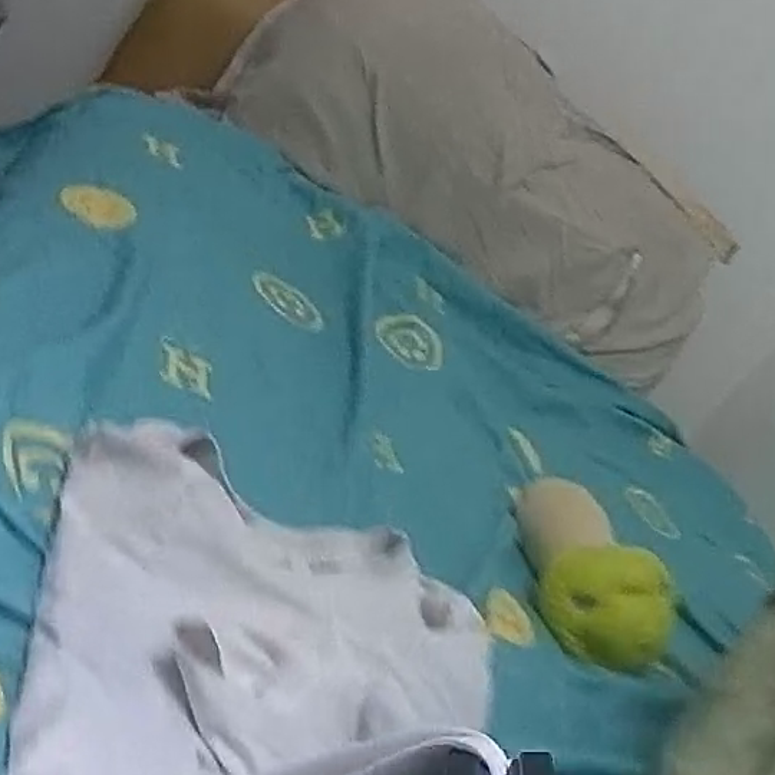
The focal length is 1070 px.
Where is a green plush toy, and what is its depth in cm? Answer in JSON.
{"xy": [604, 599], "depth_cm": 87.0}
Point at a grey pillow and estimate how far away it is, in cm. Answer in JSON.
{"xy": [382, 81], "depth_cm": 120.6}
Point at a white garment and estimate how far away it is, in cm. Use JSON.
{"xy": [205, 650], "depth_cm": 52.2}
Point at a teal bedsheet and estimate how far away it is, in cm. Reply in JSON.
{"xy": [142, 261], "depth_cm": 83.7}
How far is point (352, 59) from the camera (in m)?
1.191
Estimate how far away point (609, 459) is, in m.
1.267
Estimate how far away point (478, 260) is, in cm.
128.3
